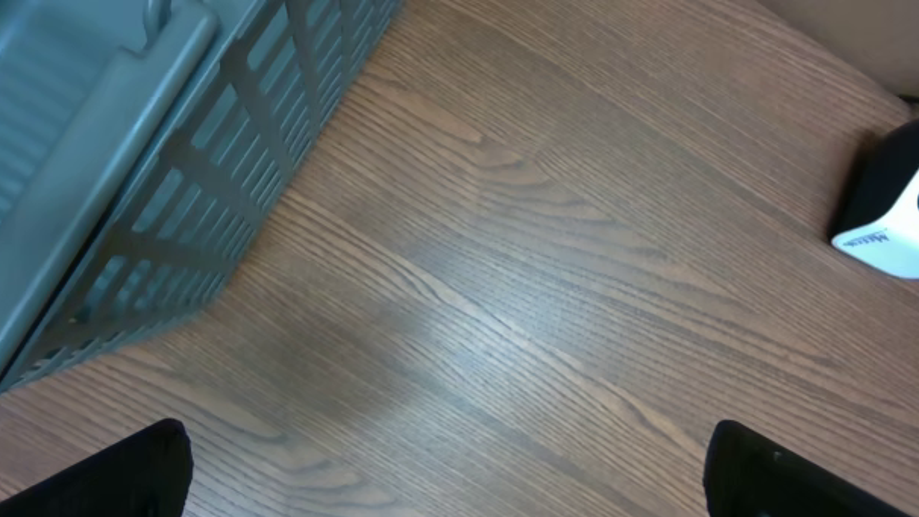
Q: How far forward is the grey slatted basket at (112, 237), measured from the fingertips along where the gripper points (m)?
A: around 0.071 m
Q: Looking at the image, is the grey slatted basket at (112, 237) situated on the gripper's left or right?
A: left
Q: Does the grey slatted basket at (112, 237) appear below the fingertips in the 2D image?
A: no
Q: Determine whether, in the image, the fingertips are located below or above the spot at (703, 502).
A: above
